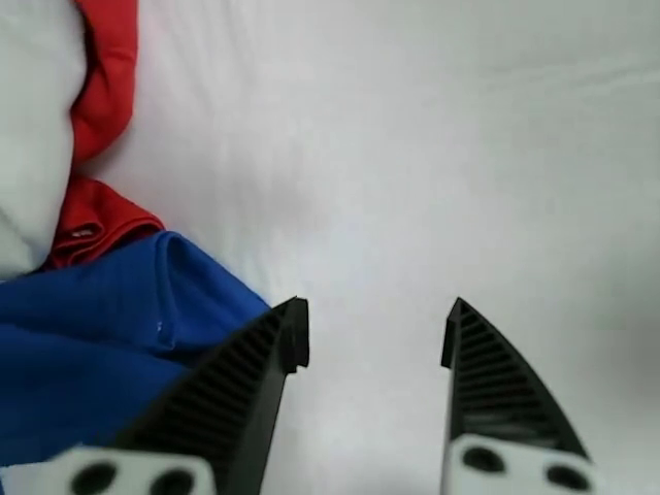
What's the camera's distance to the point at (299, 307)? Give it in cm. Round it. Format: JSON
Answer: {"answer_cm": 13}
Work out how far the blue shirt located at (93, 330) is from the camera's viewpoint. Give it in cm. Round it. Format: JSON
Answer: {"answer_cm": 15}
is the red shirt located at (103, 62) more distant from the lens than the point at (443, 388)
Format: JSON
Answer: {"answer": false}
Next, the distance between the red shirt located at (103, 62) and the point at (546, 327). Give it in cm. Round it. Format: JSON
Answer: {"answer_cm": 19}
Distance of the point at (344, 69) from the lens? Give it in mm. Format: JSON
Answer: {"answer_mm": 170}
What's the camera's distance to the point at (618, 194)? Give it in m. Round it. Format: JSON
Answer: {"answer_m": 0.17}
